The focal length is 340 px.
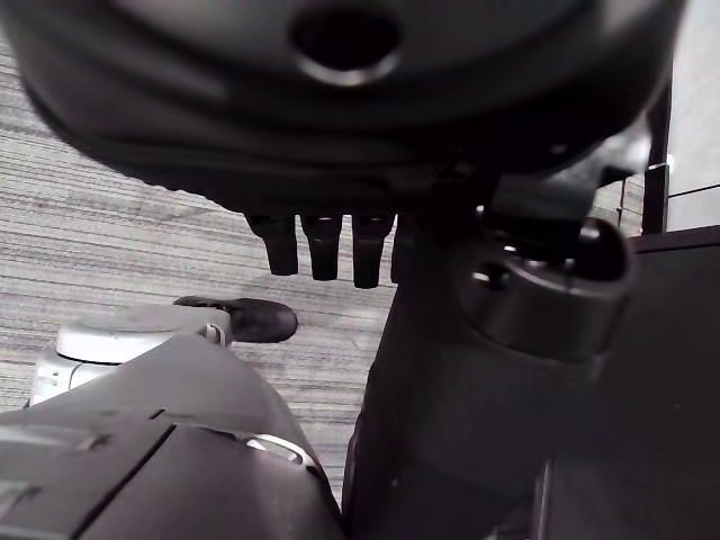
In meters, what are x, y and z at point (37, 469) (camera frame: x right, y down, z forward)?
(-0.066, 0.039, 0.068)

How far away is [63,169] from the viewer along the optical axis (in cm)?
49.6

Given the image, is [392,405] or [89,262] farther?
[89,262]

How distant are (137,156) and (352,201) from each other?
3.9 cm

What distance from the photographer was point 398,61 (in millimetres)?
42

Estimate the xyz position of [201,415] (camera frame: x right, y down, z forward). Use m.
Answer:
(-0.038, 0.032, 0.080)

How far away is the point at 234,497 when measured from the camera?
0.249 ft

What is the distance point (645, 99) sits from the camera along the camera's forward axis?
44 millimetres

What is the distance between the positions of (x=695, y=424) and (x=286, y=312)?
0.486m

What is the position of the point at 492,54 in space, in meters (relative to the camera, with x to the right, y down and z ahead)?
(0.015, -0.027, 0.040)

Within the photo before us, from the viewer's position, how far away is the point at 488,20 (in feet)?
0.123

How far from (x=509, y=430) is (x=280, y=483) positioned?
0.191 ft

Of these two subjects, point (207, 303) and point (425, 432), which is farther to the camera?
point (207, 303)

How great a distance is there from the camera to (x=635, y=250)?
34.9cm

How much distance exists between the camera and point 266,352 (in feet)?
1.797

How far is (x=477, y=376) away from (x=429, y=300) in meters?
0.016

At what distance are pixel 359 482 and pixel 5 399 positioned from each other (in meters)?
0.635

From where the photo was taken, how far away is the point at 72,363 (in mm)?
237

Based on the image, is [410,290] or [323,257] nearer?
[410,290]

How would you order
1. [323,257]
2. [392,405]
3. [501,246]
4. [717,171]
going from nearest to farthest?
1. [501,246]
2. [392,405]
3. [323,257]
4. [717,171]

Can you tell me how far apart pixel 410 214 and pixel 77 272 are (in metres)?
0.605

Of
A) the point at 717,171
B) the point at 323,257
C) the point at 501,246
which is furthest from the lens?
the point at 717,171

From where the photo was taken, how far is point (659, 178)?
718mm
